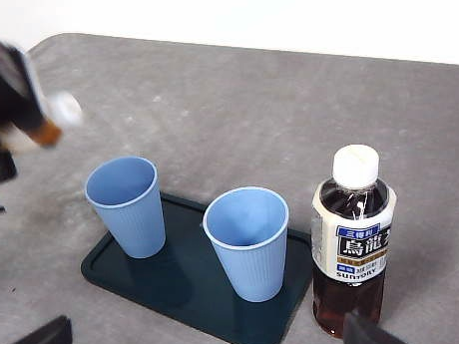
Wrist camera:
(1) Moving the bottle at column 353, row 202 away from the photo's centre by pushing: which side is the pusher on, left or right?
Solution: left
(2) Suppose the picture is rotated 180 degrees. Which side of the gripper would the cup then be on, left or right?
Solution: left
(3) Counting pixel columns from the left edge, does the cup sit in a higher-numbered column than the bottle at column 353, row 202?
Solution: no
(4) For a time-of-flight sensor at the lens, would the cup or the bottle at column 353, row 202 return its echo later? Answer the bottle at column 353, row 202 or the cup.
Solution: the cup
